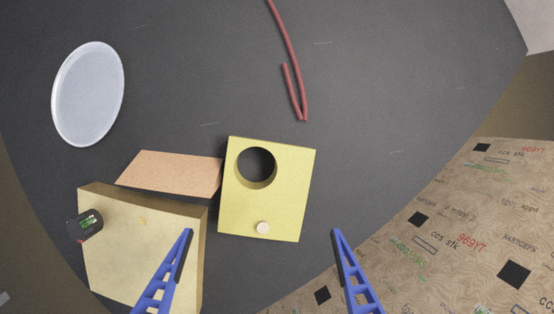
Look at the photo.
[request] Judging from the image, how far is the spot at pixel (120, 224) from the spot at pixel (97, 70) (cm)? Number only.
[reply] 20.2
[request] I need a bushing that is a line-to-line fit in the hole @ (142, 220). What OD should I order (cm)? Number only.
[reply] 1.1
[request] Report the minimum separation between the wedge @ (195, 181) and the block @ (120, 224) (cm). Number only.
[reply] 2.5
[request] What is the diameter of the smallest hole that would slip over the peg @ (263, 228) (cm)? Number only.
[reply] 1.3
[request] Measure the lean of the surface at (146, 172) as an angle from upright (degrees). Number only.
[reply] 26
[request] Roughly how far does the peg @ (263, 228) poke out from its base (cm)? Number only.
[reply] 0.8
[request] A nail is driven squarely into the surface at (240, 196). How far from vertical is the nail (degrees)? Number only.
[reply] 0
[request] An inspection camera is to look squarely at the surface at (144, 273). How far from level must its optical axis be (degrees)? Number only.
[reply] 90
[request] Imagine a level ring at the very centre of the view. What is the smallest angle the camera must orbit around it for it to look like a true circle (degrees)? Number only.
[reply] 7
